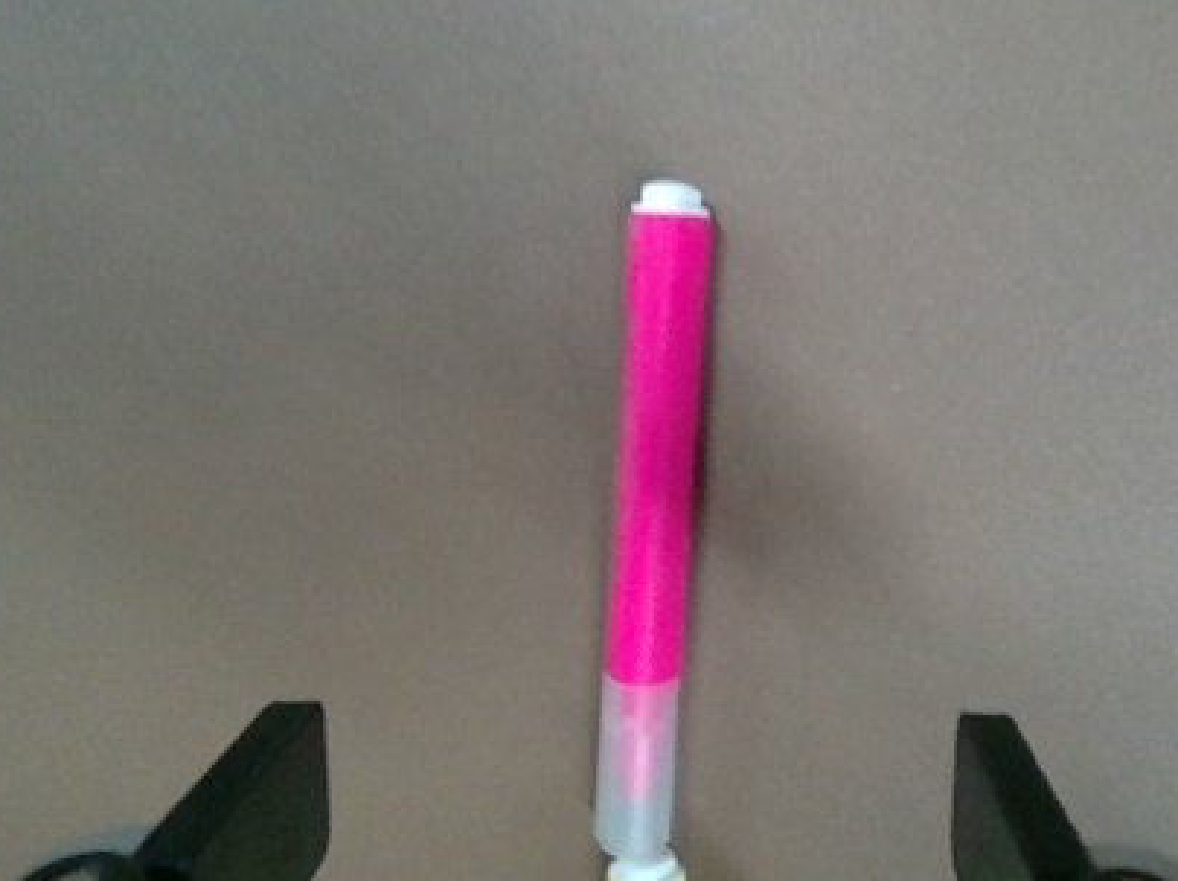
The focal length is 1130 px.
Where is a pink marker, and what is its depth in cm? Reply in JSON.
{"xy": [667, 231], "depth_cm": 21.2}
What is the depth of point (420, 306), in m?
0.232
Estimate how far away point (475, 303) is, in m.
0.230
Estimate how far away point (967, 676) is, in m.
0.217
